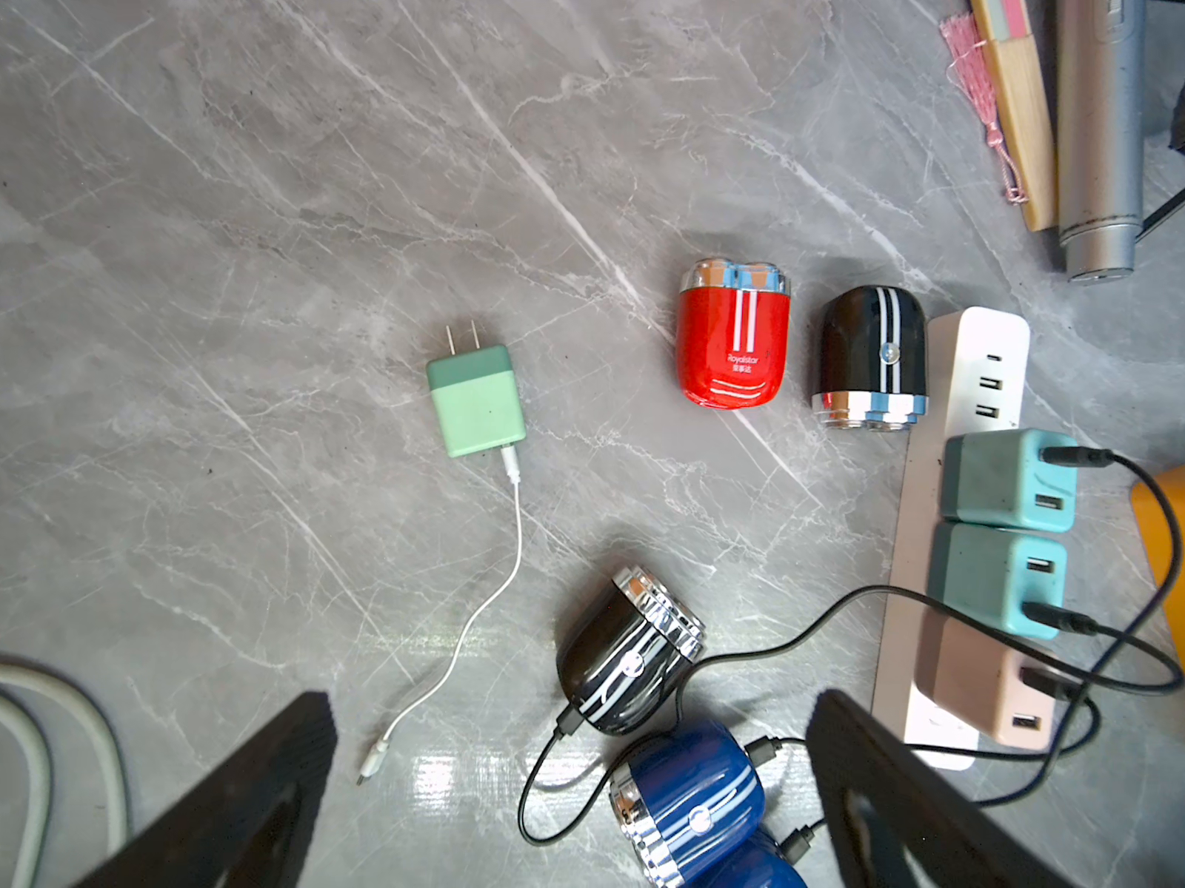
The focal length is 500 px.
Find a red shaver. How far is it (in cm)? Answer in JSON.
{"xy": [732, 346], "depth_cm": 24.5}
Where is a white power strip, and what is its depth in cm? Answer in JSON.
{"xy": [978, 340], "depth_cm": 26.2}
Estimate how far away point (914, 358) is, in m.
0.25
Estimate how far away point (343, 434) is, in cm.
26.1
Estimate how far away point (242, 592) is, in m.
0.26
